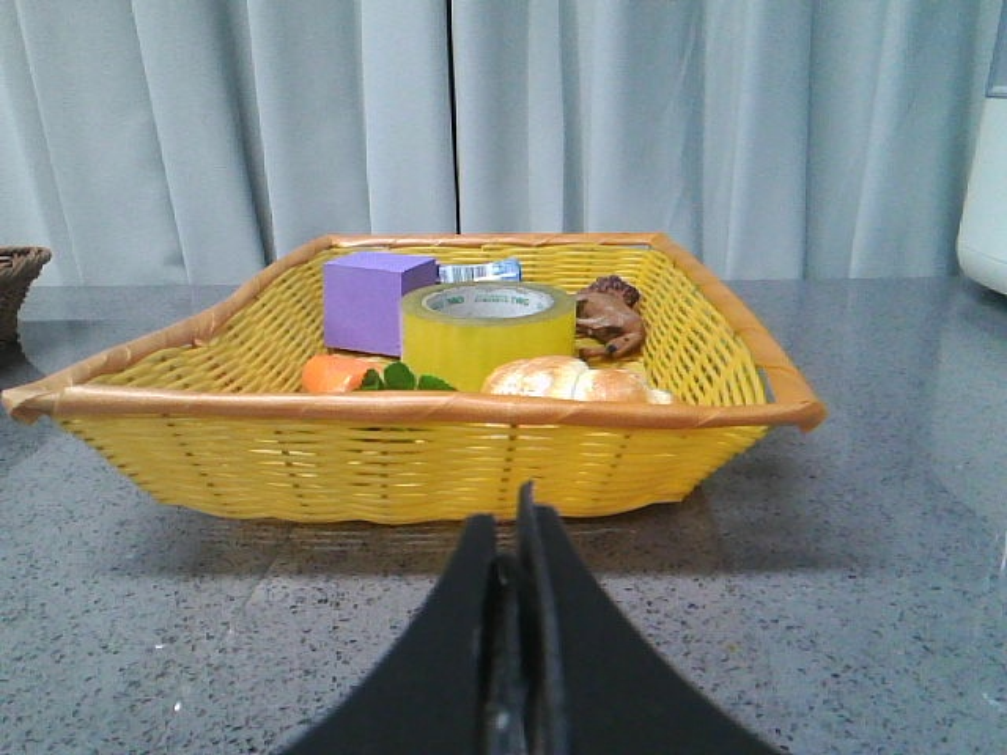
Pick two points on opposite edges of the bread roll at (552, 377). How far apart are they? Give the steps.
True size ~ 7.4 cm
Opposite edges: (491, 373), (649, 384)
Size in the image = sqrt((649 - 491)**2 + (384 - 373)**2) = 158 px
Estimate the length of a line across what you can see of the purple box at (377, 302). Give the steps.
True size ~ 7.2 cm
Opposite edges: (374, 352), (382, 252)
Size in the image = sqrt((382 - 374)**2 + (352 - 252)**2) = 100 px
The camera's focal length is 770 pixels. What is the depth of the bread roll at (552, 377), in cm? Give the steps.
Depth = focal length * true size / size in the image = 770 * 7.4 / 158 = 36.1 cm
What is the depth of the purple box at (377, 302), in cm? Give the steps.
Depth = focal length * true size / size in the image = 770 * 7.2 / 100 = 55.4 cm
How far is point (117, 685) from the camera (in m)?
0.25
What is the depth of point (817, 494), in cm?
35.7
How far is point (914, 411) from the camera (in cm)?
44.5
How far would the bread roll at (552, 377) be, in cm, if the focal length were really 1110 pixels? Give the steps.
Depth = focal length * true size / size in the image = 1110 * 7.4 / 158 = 52.0 cm
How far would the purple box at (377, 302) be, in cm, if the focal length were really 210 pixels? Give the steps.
Depth = focal length * true size / size in the image = 210 * 7.2 / 100 = 15.1 cm
